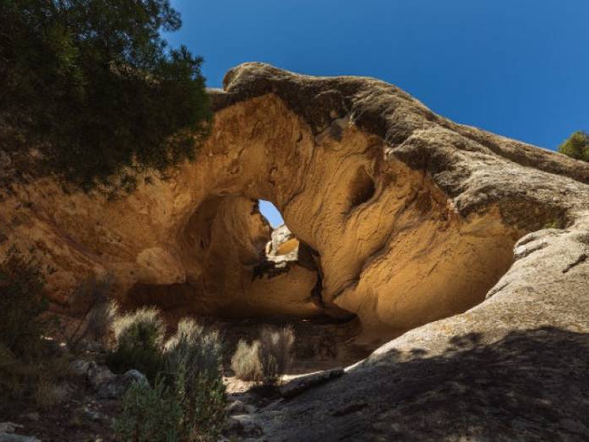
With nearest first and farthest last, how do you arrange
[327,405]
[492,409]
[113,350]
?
1. [492,409]
2. [327,405]
3. [113,350]

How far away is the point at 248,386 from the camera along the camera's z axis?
275 inches

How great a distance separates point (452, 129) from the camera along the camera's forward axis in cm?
1011

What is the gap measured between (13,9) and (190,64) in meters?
2.06

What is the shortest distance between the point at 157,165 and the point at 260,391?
4381 millimetres

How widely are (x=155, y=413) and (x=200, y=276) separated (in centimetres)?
1278

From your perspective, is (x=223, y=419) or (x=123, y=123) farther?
(x=123, y=123)

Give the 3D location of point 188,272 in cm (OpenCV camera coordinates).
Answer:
(-414, 202, 1389)

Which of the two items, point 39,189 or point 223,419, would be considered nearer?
point 223,419

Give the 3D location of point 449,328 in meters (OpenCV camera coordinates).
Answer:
(2.04, 1.42, 4.78)

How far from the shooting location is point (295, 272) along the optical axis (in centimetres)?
1516

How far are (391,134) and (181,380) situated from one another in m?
8.59

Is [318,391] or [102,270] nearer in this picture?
[318,391]

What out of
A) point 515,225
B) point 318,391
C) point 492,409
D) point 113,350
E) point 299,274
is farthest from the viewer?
point 299,274

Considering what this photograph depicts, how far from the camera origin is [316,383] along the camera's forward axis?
509 cm

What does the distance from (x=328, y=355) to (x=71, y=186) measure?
9361 mm

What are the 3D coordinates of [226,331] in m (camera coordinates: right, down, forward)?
(-2.69, 4.34, 14.03)

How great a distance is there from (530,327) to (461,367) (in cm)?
127

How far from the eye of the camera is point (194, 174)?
11997 millimetres

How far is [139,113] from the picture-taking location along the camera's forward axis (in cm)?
516

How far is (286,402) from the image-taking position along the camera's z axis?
4897 millimetres

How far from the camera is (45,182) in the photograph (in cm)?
944

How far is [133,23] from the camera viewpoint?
4726 millimetres
